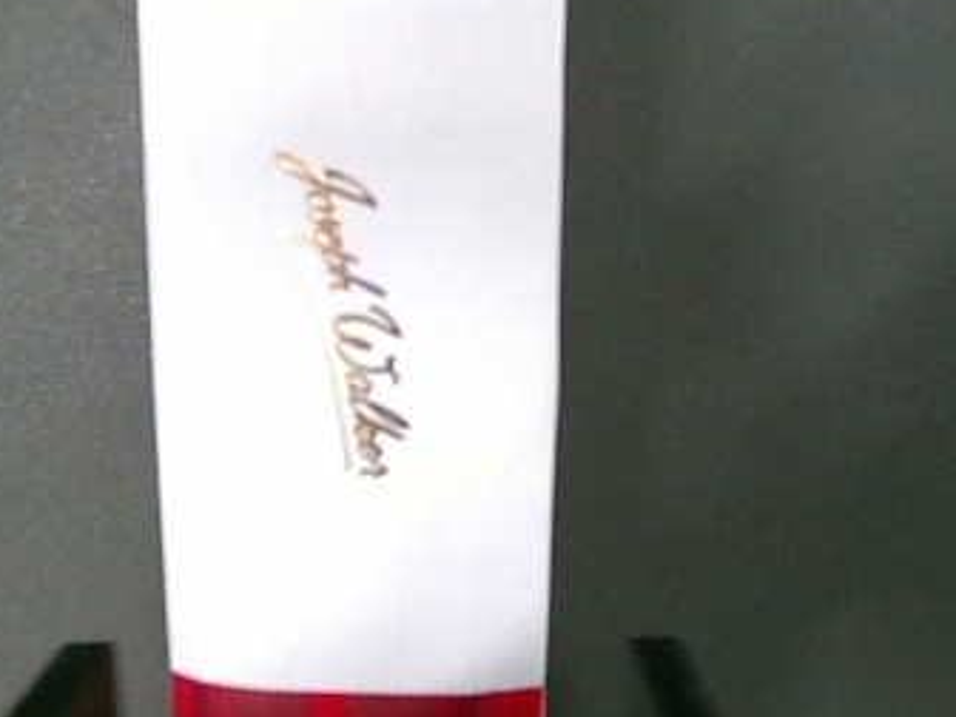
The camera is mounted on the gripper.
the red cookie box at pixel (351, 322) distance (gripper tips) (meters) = 0.080
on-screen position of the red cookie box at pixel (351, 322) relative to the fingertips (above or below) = above
